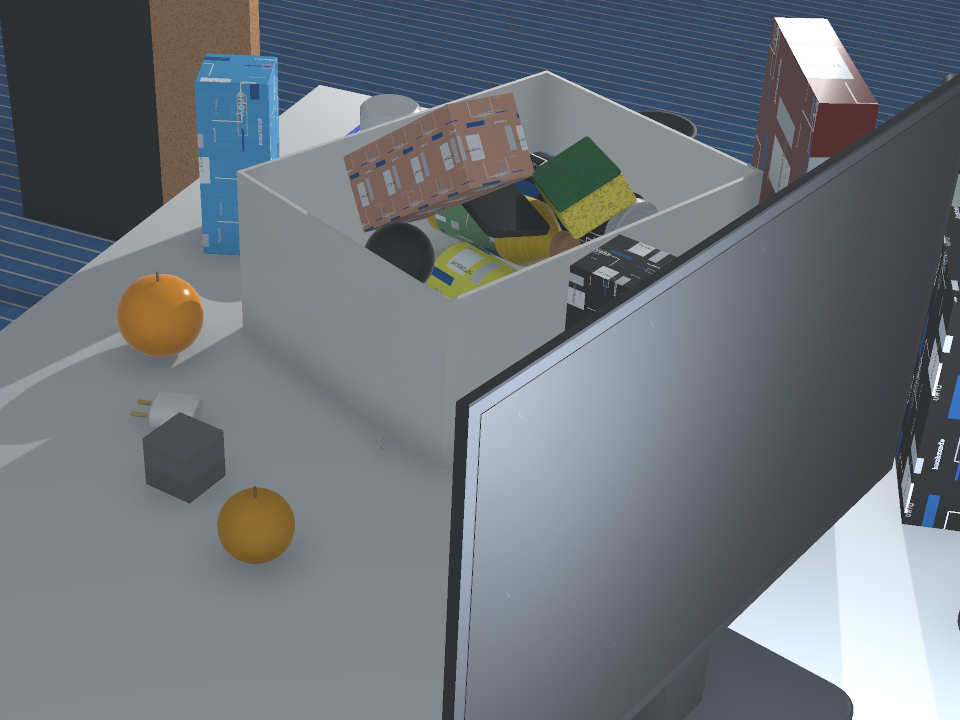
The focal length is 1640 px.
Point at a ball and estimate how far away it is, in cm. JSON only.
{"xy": [404, 249], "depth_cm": 149.2}
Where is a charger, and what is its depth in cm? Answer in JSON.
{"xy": [170, 407], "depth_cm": 145.2}
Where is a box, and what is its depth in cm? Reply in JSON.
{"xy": [439, 161], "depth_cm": 141.4}
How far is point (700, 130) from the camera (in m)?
4.035
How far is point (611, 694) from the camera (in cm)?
102.6
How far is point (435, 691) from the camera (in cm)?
120.5
